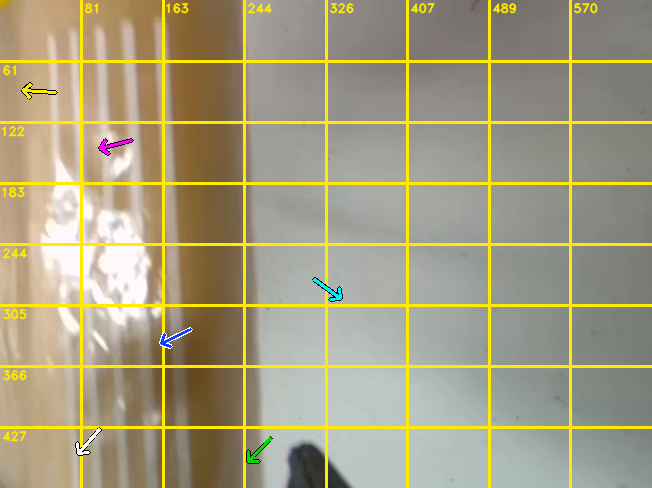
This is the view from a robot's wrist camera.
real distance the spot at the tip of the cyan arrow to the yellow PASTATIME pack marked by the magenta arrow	24.5 cm
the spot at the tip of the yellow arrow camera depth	9.9 cm
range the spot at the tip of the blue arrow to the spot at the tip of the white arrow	2.3 cm
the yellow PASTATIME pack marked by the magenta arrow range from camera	9.4 cm
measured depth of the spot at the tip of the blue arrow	9.9 cm
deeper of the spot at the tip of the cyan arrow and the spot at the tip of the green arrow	the spot at the tip of the cyan arrow
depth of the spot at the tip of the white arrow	10.2 cm
